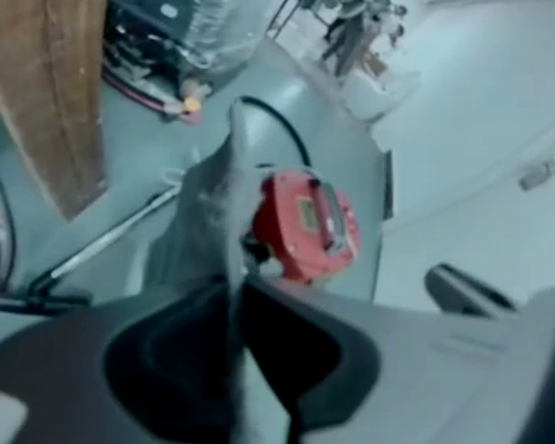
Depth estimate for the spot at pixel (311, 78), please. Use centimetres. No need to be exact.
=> Roughly 177cm
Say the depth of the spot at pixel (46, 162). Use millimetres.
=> Roughly 230mm
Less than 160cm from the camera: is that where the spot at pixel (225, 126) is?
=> Yep
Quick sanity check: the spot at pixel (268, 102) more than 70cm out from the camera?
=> Yep
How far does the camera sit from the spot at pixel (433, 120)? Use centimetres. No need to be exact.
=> Roughly 162cm
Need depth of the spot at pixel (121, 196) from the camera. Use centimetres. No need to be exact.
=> Roughly 56cm
